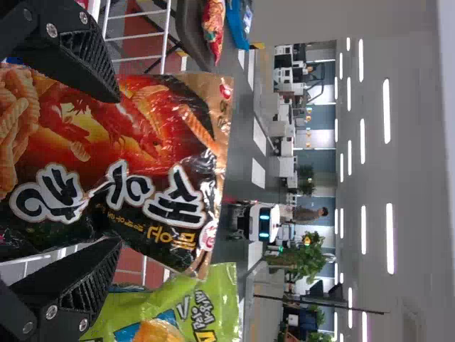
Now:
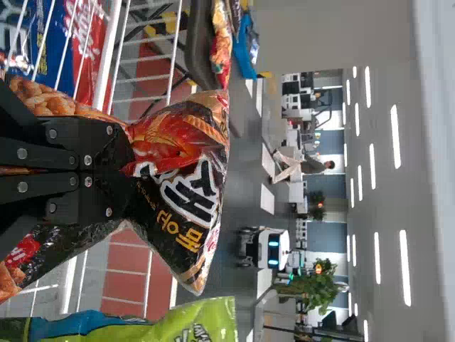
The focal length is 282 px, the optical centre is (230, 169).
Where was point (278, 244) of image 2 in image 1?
[269, 217]
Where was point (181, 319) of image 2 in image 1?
[181, 285]
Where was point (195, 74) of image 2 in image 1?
[186, 42]
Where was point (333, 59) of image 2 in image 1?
[328, 29]
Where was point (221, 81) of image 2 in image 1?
[214, 50]
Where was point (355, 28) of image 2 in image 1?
out of view
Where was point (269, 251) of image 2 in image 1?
[260, 224]
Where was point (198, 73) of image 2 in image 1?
[190, 43]
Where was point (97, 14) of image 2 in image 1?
out of view
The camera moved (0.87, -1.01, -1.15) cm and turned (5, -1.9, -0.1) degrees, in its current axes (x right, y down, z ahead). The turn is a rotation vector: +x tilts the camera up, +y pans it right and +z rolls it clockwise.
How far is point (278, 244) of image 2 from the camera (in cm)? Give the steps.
Same point in image 1: (269, 217)
Lens distortion: small
Corrected for the turn = (269, 217) rotated by (-5, 1.9, 0.1) degrees = (279, 243)
Shift in x = 279 - 278 = 1 px, too small to triangulate
Depth by eye ≈ 391.4 cm
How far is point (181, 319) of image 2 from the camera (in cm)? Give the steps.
Same point in image 1: (181, 285)
Lens distortion: small
Corrected for the turn = (181, 285) rotated by (-5, 1.9, 0.1) degrees = (189, 314)
Shift in x = 189 - 181 = 8 px, too small to triangulate
Depth by eye ≈ 23.1 cm
